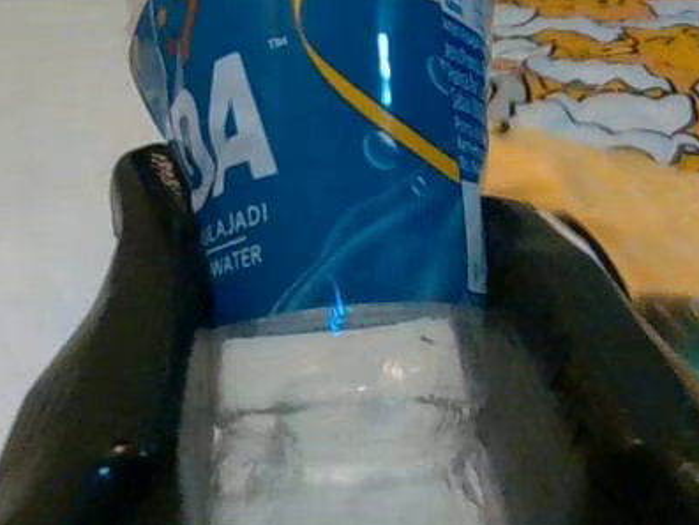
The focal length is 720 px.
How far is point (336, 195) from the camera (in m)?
0.077
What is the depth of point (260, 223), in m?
0.078
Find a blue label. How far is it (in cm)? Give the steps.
Position in the image: (320, 110)
Edges: (175, 143), (486, 143)
Apparent size = 486 - 175 = 311 px
True size ≈ 3.7 cm
Depth = focal length * true size / apparent size = 720 * 3.7 / 311 = 8.6 cm
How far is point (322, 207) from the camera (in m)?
0.076
